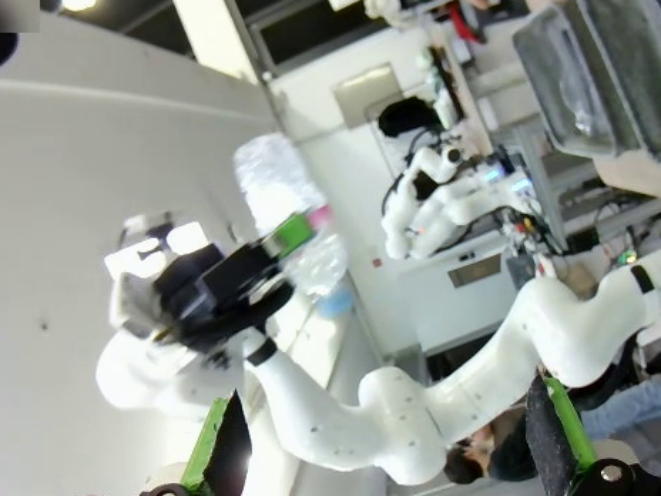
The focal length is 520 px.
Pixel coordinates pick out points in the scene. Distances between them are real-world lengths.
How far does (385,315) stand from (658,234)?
4.247 meters

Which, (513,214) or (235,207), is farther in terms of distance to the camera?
(235,207)

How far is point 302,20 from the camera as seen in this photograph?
5.599 m

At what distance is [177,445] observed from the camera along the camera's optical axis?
2.245m

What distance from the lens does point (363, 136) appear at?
6139 millimetres

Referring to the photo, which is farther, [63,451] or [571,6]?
[63,451]

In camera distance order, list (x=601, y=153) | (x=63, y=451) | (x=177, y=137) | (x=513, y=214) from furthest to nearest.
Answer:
(x=177, y=137)
(x=513, y=214)
(x=63, y=451)
(x=601, y=153)

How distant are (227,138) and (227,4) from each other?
1587 millimetres

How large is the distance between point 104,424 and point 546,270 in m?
2.037

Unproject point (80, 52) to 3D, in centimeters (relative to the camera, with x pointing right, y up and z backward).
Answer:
(-165.2, 127.7, -298.6)

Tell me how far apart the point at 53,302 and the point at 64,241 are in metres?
0.350

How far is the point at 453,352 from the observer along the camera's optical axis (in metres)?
5.851

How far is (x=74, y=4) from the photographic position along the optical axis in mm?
4090

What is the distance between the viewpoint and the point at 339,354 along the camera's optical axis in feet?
16.954

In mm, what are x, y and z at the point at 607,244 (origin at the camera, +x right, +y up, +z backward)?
(1354, 23, -2310)

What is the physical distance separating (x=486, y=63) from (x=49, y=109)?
13.529ft

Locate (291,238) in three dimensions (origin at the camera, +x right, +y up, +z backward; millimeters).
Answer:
(-33, 8, -437)

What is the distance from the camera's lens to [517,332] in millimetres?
839

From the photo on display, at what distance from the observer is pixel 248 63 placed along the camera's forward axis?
536.3 cm

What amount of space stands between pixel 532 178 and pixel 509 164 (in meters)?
0.292

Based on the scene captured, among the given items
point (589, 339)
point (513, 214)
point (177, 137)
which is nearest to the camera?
point (589, 339)

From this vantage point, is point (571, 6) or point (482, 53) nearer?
point (571, 6)

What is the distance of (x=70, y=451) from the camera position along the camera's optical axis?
1690mm
